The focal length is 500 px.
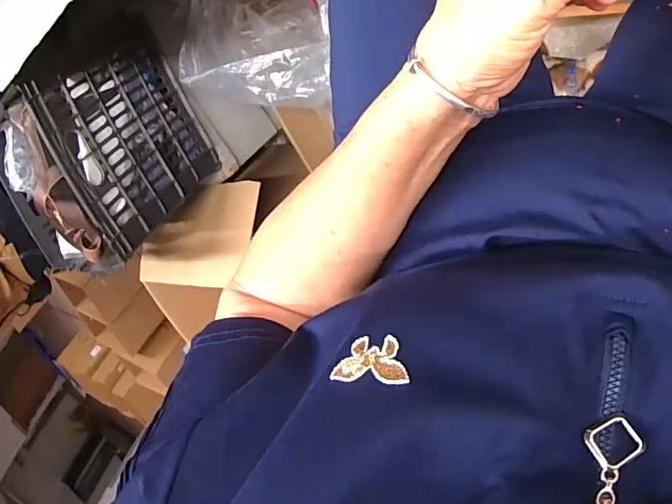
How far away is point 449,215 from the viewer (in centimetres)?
28.8

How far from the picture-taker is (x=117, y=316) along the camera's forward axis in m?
1.832

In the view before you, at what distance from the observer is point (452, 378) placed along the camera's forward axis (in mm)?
173

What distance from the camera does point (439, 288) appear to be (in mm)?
200

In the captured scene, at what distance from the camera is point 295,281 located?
0.310 metres

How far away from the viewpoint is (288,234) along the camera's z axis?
303mm

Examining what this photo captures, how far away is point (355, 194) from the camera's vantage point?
0.265 m
